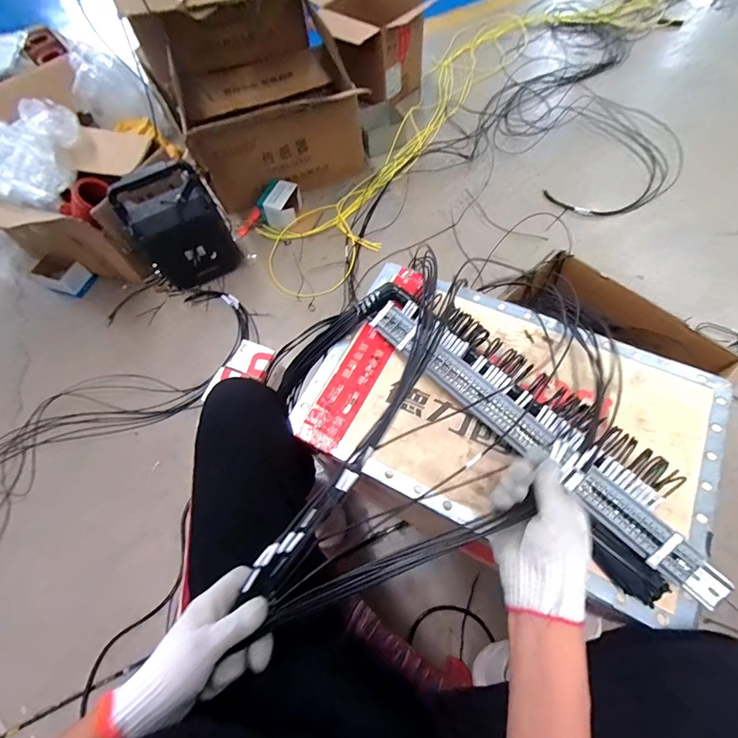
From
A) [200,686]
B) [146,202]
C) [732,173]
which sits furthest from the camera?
[732,173]

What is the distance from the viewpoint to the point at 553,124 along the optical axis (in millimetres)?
1396

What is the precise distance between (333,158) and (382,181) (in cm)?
18.7

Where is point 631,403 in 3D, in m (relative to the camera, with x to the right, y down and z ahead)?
(0.357, 0.047, 0.512)

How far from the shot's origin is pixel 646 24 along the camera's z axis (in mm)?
1832

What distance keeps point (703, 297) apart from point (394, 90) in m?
1.378

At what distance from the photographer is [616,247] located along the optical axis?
1.162 metres

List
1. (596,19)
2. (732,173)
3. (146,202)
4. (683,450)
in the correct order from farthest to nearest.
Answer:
(596,19)
(732,173)
(146,202)
(683,450)

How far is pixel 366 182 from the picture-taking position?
1.350m

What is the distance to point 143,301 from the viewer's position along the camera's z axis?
45.88 inches

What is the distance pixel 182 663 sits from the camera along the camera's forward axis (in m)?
0.302

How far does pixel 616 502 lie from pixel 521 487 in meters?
0.165

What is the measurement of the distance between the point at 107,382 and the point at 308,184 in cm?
91.3

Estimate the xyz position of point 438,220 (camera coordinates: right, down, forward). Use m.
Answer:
(0.233, -0.495, 1.255)

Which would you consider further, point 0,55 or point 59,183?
point 0,55

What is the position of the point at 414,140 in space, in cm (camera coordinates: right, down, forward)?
(17.3, -87.6, 144.6)

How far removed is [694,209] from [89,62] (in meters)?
2.126

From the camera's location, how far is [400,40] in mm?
1443

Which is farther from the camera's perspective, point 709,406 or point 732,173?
point 732,173

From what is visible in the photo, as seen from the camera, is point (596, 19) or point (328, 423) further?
point (596, 19)

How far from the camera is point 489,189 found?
1.306m

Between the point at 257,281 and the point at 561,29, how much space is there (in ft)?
6.568

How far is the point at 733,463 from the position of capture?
84.5 cm
